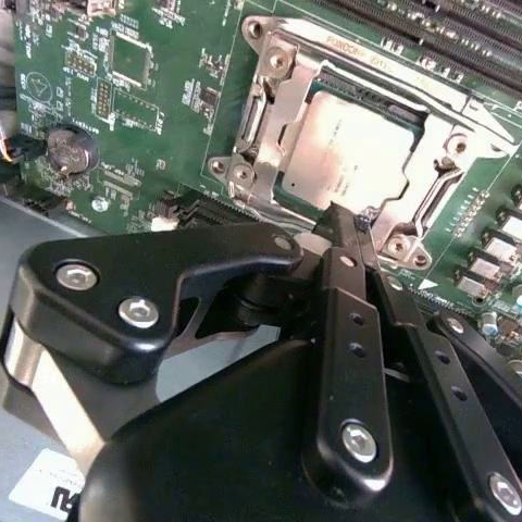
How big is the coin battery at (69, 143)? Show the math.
True size ~ 2.1 cm
Endpoints: (65, 125), (77, 174)
Size in the image = sqrt((77 - 65)**2 + (174 - 125)**2) = 50 px
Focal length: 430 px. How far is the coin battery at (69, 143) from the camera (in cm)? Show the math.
Depth = focal length * true size / size in the image = 430 * 2.1 / 50 = 18.1 cm
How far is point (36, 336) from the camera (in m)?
0.07
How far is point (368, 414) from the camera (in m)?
0.07
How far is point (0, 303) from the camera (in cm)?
17.2
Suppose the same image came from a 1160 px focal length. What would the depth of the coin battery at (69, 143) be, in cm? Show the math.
Depth = focal length * true size / size in the image = 1160 * 2.1 / 50 = 48.7 cm
